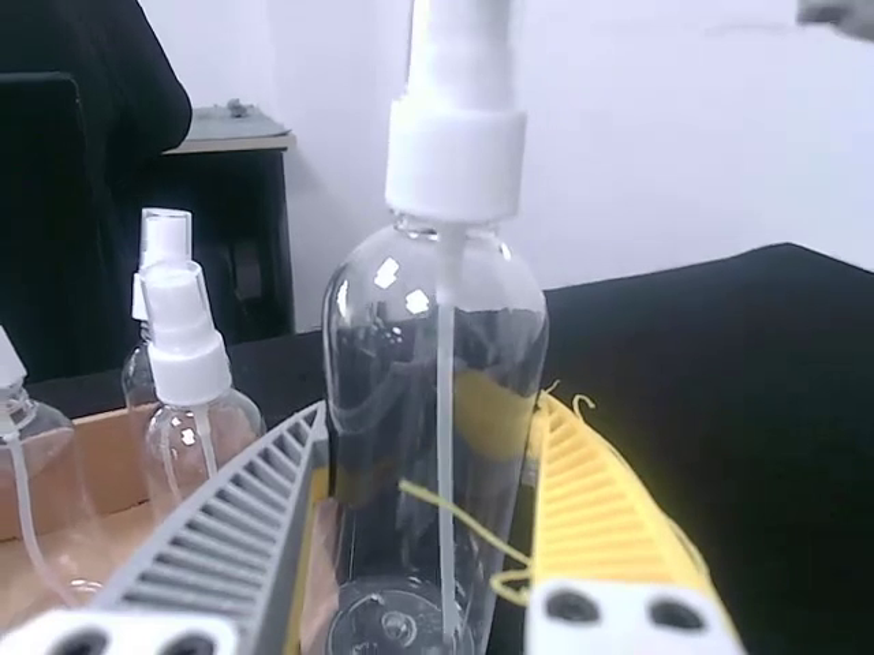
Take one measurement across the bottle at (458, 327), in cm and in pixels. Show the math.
Actual span ≈ 4.1 cm
Edge pixels: (323, 323), (546, 330)
Span in the image = √((546 - 323)² + (330 - 323)²) = 223 px
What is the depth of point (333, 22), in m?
1.50
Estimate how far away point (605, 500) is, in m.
0.10
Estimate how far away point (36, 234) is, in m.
0.57
